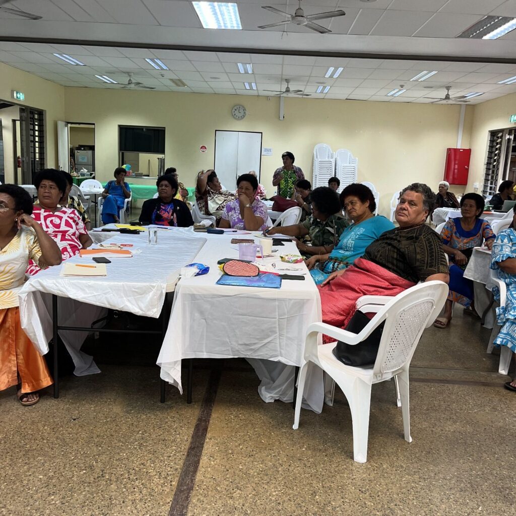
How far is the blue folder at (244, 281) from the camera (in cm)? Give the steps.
Edges: (219, 277), (281, 281)
Physical size ≈ 30.0 cm
Size in pixels = √((281 − 219)² + (281 − 277)²) = 62 px
Focal length ≈ 450 px
Distance = focal length × physical size ÷ size in pixels = 450 × 30.0 ÷ 62 = 217.7 cm
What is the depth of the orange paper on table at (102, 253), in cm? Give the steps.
Edges: (79, 252), (132, 253)
Physical size ≈ 30.4 cm
Size in pixels = √((132 − 79)² + (253 − 252)²) = 53 px
Distance = focal length × physical size ÷ size in pixels = 450 × 30.4 ÷ 53 = 258.1 cm
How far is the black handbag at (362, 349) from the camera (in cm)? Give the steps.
Edges: (367, 313), (343, 364)
Physical size ≈ 24.1 cm
Size in pixels = √((367 − 343)² + (364 − 313)²) = 56 px
Distance = focal length × physical size ÷ size in pixels = 450 × 24.1 ÷ 56 = 193.7 cm
